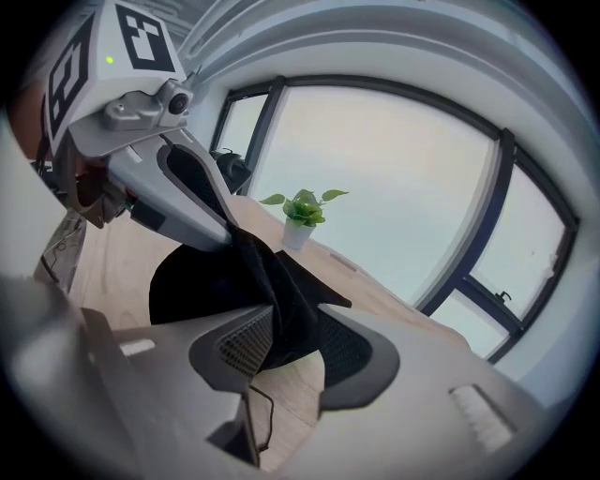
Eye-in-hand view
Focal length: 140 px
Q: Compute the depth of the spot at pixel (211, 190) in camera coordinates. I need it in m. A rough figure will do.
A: About 0.11 m.
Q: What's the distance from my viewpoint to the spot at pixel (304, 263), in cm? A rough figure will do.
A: Around 43 cm.
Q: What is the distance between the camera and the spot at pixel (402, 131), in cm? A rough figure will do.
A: It's 58 cm away.
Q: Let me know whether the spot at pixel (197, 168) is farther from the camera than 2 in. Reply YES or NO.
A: YES
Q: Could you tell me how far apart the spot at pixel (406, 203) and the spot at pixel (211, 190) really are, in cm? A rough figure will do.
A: They're about 88 cm apart.
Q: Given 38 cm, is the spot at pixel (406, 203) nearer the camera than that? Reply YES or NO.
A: NO
